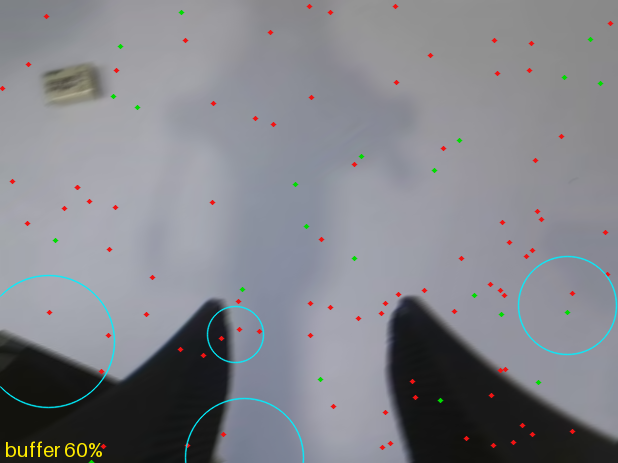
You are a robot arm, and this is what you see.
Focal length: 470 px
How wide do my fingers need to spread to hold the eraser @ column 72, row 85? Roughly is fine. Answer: 2 cm
